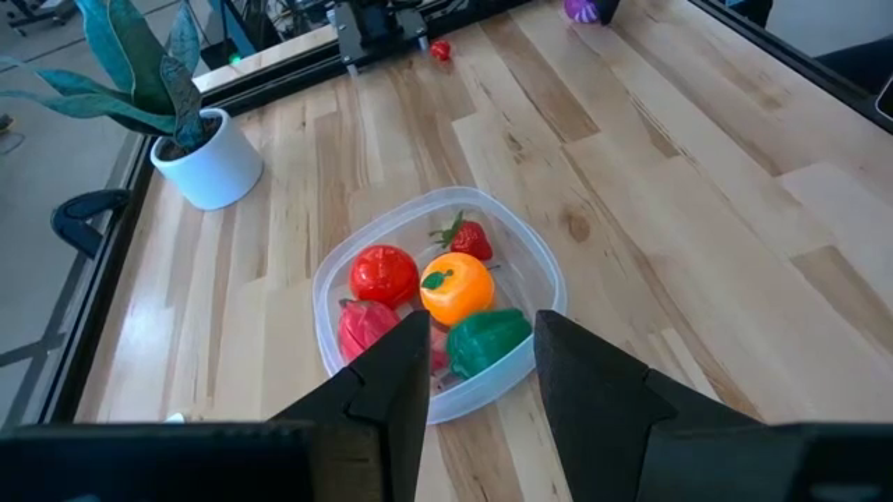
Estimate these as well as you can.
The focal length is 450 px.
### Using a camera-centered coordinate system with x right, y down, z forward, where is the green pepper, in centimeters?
[2.3, 5.2, 28.2]

